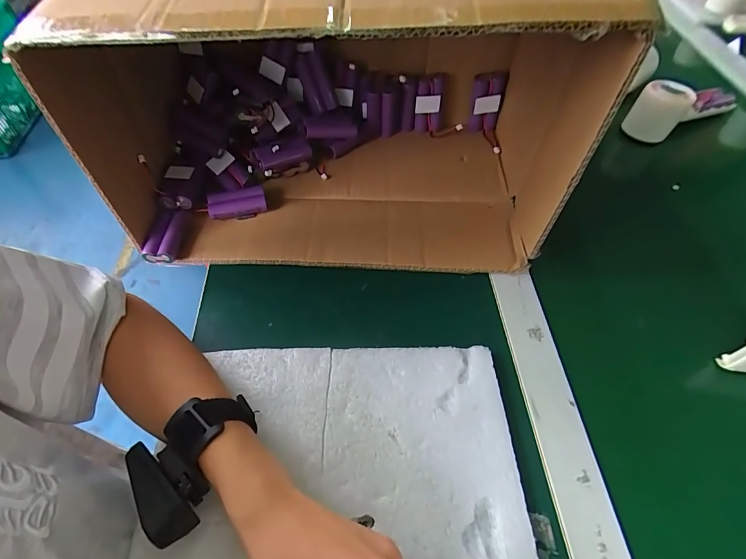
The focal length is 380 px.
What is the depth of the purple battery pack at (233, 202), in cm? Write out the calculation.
Endpoints: (207, 210), (266, 199)
Actual size: about 7.0 cm
Size in pixels = sqrt((266 - 207)^2 + (210 - 199)^2) = 60 px
Distance from the camera = focal length * actual size / size in pixels = 380 * 7.0 / 60 = 44.3 cm
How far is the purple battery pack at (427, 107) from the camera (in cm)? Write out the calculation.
Endpoints: (432, 74), (425, 132)
Actual size: about 7.6 cm
Size in pixels = sqrt((432 - 425)^2 + (132 - 74)^2) = 58 px
Distance from the camera = focal length * actual size / size in pixels = 380 * 7.6 / 58 = 49.8 cm
